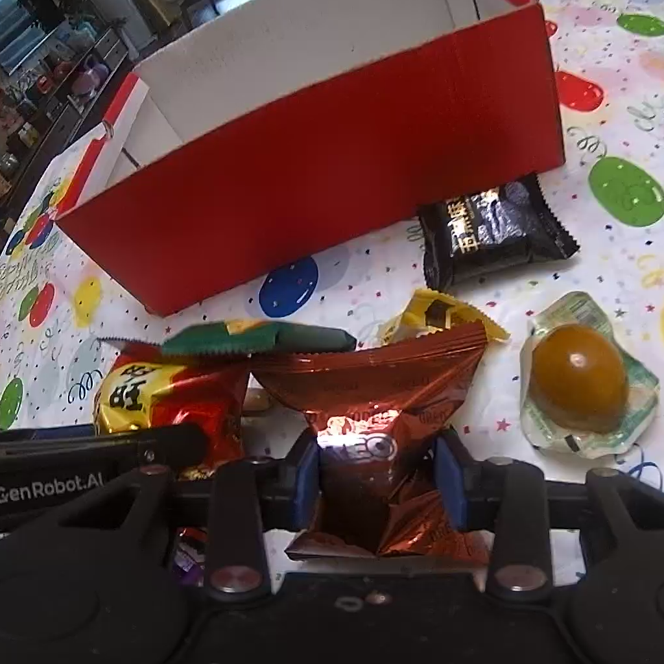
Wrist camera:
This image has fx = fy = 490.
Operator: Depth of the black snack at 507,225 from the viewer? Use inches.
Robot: That's 8.5 inches.
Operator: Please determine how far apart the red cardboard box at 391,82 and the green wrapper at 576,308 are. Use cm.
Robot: Best guess: 12.2 centimeters.
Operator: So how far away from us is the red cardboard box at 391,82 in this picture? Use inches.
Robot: About 7.5 inches from the camera.
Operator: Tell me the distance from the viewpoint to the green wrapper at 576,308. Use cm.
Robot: The camera is 18.2 centimeters from the green wrapper at 576,308.
